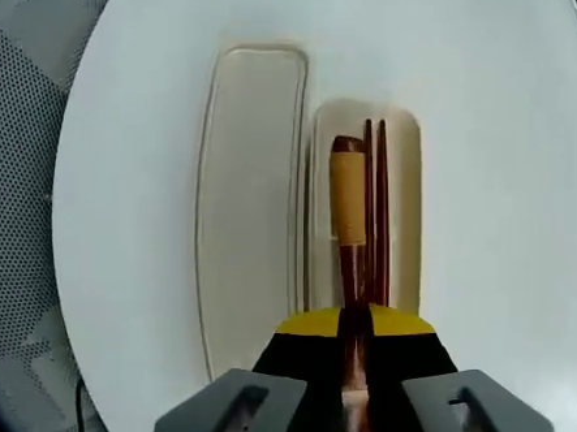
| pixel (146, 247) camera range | 13.8 centimeters. |
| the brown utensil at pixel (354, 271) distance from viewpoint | 12.1 centimeters. |
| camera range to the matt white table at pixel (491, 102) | 14.0 centimeters. |
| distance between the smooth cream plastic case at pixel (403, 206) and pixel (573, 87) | 26.4 centimeters. |
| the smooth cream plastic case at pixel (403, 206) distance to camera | 12.4 centimeters. |
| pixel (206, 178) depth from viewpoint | 13.8 centimeters. |
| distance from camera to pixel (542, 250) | 14.0 centimeters. |
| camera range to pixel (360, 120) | 13.4 centimeters. |
